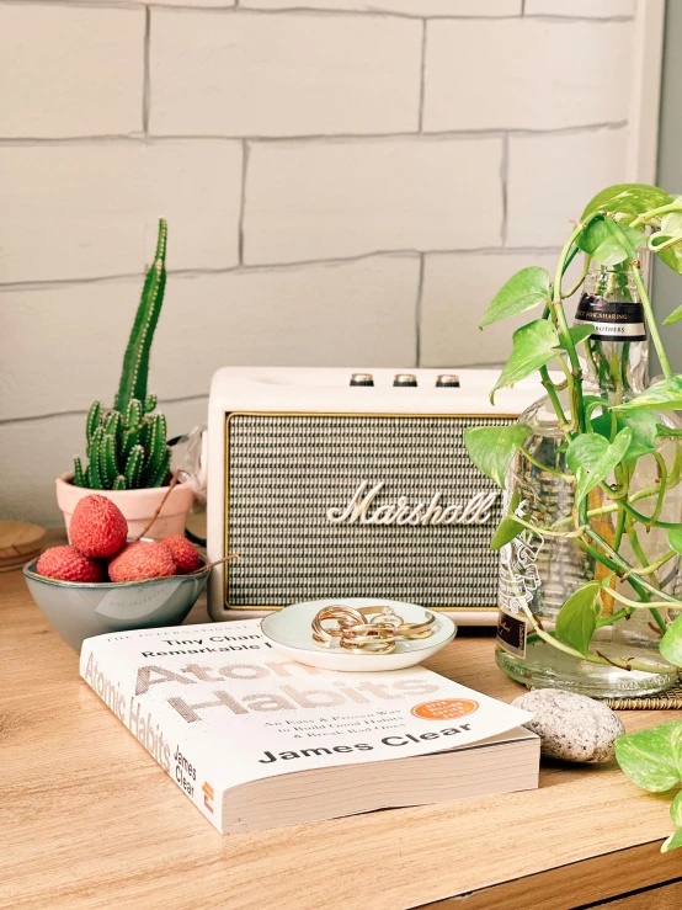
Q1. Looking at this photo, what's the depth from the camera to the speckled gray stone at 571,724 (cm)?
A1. 86.8 cm

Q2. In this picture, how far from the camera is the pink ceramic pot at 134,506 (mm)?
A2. 1095 mm

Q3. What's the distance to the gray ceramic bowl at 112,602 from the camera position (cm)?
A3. 97.0 cm

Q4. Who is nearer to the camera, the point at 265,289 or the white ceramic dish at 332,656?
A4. The white ceramic dish at 332,656

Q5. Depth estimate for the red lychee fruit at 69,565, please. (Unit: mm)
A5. 975 mm

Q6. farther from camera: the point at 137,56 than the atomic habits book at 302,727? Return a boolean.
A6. True

